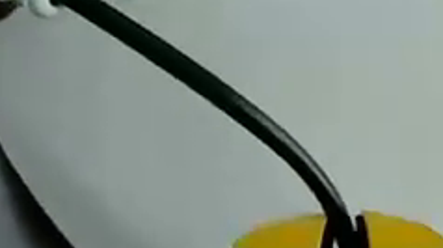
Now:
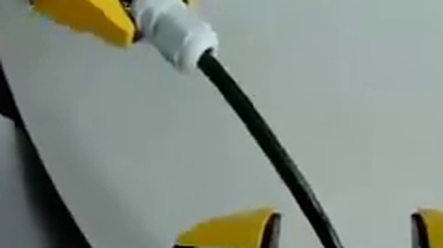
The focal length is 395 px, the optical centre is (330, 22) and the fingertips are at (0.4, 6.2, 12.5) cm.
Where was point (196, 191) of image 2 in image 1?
[169, 171]
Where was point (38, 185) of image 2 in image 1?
[24, 205]
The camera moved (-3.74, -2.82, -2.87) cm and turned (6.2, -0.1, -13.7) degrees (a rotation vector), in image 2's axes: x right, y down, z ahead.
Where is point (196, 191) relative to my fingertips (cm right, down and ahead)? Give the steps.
In image 1: (169, 171)
Lens distortion: too large to triangulate
Estimated depth: about 25.0 cm
Right of the camera: about -9.5 cm
Down from the camera: about 11.9 cm
From the fingertips = (right, down, depth) - fingertips = (-9.5, 11.9, 25.0) - (0.4, 6.2, 12.5) = (-9.9, 5.7, 12.5) cm
If I closed now, would that point be between the fingertips? no
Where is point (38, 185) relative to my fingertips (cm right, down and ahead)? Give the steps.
In image 1: (24, 205)
Lens distortion: too large to triangulate
Estimated depth: about 23.0 cm
Right of the camera: about -23.2 cm
Down from the camera: about 12.9 cm
From the fingertips = (right, down, depth) - fingertips = (-23.2, 12.9, 23.0) - (0.4, 6.2, 12.5) = (-23.6, 6.7, 10.5) cm
If I closed now, would that point be between the fingertips? no
